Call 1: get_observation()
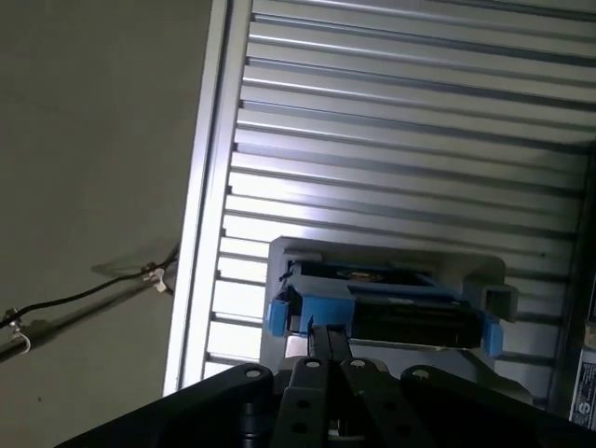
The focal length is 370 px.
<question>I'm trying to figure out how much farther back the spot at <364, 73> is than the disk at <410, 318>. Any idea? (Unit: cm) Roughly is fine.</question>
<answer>15</answer>
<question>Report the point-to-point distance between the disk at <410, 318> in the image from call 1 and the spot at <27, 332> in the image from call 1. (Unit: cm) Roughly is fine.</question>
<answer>122</answer>
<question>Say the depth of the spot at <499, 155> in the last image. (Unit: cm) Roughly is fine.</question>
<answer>33</answer>
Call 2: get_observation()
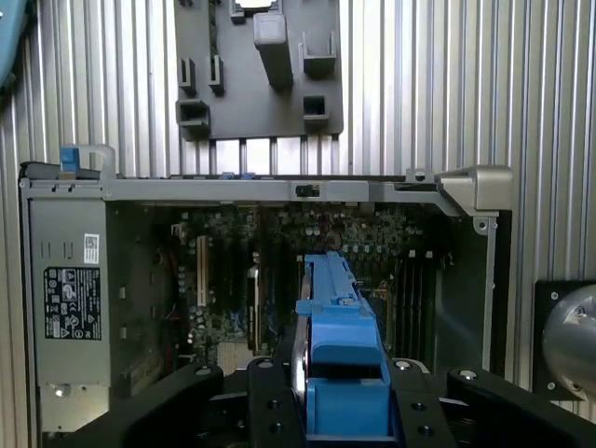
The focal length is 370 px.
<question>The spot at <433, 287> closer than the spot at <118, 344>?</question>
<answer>no</answer>
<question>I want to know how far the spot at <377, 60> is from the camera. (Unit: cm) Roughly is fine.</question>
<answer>46</answer>
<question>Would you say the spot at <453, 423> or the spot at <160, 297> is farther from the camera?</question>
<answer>spot at <160, 297></answer>
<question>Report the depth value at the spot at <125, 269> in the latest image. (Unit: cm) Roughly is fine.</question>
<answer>35</answer>
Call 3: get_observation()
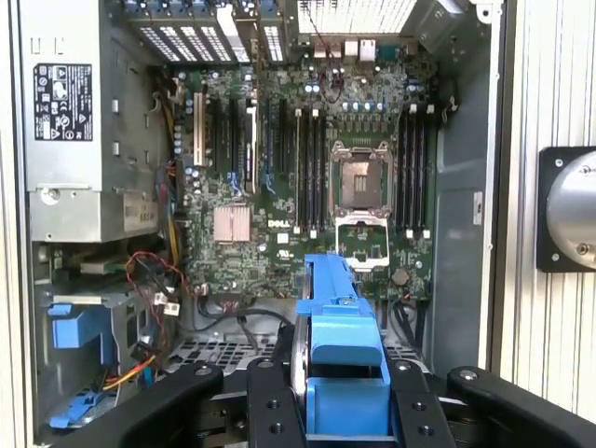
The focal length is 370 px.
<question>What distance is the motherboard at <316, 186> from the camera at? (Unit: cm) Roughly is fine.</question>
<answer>45</answer>
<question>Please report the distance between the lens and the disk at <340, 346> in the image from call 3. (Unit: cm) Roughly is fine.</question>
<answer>10</answer>
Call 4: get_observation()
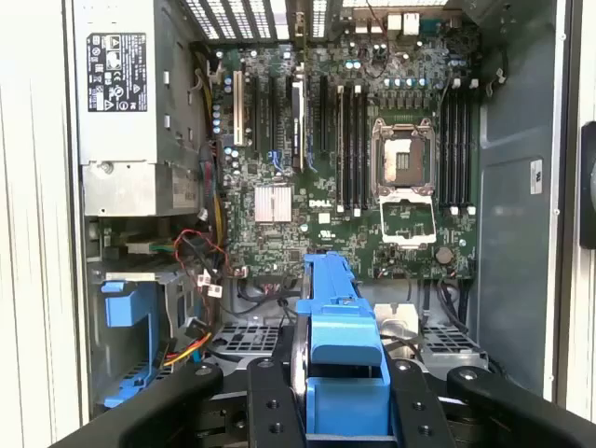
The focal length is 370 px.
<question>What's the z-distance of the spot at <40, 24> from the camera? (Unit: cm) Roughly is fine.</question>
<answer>46</answer>
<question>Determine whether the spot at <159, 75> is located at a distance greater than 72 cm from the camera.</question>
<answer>no</answer>
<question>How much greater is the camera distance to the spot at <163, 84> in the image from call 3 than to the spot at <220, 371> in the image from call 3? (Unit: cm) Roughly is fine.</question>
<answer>31</answer>
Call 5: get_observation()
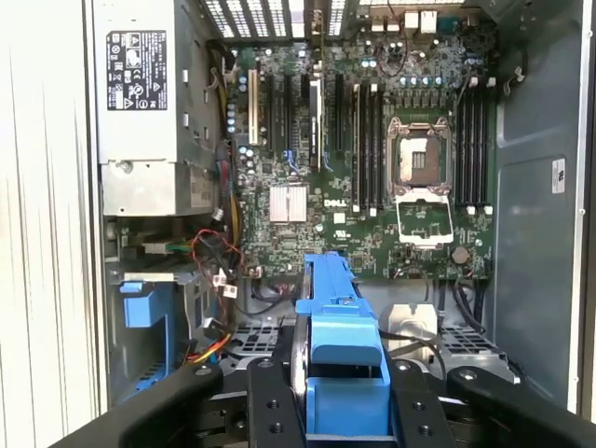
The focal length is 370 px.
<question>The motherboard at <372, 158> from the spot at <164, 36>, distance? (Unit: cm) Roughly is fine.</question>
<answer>26</answer>
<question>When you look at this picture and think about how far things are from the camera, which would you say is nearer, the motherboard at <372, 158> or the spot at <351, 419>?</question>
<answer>spot at <351, 419></answer>
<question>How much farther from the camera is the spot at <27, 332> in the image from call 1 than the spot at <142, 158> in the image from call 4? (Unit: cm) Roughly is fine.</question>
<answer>74</answer>
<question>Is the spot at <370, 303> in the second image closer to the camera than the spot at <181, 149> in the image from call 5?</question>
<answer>no</answer>
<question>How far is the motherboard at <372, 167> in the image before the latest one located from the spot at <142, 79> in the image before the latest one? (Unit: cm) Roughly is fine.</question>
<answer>27</answer>
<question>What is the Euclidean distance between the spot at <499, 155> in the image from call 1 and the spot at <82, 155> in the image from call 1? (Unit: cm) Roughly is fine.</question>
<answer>116</answer>
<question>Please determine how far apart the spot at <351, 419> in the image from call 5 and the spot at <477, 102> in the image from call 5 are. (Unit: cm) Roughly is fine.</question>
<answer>44</answer>
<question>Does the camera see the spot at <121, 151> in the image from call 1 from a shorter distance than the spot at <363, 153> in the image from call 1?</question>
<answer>no</answer>
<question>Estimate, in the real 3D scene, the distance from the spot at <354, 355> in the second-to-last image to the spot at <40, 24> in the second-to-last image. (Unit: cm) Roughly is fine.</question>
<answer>57</answer>
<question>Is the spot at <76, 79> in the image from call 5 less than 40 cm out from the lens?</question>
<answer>yes</answer>
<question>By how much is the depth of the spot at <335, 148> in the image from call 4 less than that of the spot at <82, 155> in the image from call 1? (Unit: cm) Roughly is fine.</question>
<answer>67</answer>
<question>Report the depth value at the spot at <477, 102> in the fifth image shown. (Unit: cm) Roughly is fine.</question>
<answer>44</answer>
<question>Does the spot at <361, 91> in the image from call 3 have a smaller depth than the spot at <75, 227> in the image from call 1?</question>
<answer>yes</answer>
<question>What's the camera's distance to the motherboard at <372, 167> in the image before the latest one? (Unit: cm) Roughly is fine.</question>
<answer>45</answer>
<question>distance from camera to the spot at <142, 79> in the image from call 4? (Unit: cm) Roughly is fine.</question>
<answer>30</answer>
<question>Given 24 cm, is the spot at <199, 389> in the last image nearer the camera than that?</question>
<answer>yes</answer>
